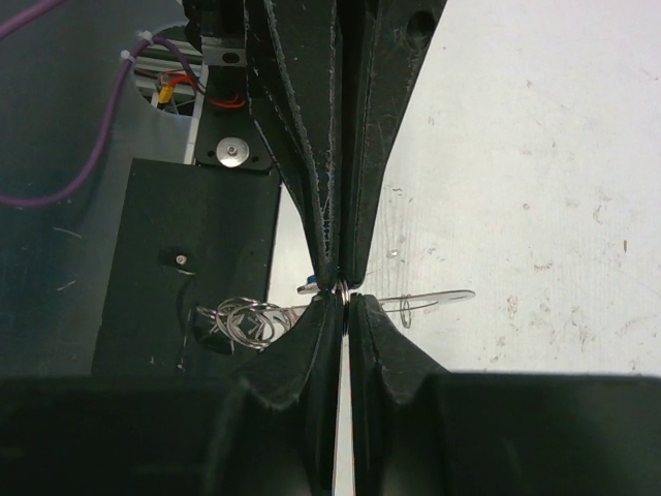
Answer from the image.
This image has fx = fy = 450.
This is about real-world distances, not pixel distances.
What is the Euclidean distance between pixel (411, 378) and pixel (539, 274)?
The distance is about 39.1 centimeters.

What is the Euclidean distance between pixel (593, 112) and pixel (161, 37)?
Close to 44.7 centimeters.

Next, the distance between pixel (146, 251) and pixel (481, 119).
Just about 34.5 centimeters.

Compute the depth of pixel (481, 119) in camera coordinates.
Roughly 45.0 centimeters from the viewpoint.

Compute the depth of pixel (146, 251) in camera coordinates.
39.3 centimeters from the camera.

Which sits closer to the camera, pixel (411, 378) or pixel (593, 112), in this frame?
The closer one is pixel (411, 378).

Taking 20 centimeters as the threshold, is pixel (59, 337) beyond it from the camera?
Yes

